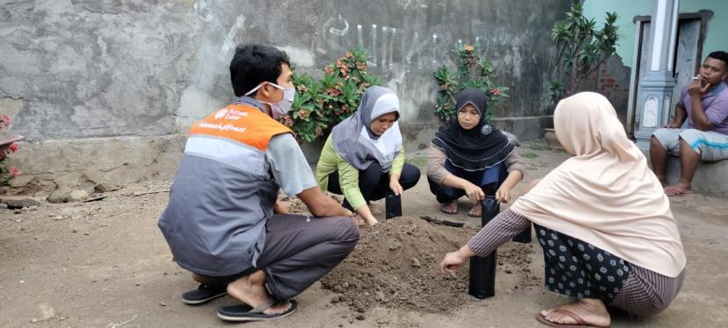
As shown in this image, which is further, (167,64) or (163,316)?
(167,64)

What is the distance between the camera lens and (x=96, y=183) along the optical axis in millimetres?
4910

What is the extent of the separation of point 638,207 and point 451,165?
226cm

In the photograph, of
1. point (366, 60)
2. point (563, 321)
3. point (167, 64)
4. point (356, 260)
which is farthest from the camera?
point (366, 60)

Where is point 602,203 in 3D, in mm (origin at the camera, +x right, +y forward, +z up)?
(976, 2221, -164)

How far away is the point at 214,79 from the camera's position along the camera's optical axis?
18.3 feet

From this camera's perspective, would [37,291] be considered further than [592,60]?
No

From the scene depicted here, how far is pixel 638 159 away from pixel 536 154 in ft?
19.7

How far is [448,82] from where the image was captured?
7.89 meters

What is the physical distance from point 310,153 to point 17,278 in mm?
3709

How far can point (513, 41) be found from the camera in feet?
30.2

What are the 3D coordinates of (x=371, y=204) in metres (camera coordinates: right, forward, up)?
(0.06, 4.61, -0.35)

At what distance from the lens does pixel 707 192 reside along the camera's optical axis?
5379 millimetres

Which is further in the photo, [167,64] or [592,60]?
[592,60]

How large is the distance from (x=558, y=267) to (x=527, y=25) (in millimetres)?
7782

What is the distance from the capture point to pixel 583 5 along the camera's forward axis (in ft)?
31.1

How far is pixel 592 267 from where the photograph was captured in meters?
2.28

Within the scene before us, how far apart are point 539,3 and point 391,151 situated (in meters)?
6.68

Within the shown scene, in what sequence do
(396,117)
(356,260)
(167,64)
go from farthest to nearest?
1. (167,64)
2. (396,117)
3. (356,260)

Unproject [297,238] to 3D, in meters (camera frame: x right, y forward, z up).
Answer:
(-0.30, 2.44, -0.34)

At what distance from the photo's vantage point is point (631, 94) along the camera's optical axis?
9.24 metres

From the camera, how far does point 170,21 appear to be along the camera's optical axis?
5188 mm

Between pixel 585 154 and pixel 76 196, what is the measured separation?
13.5 ft
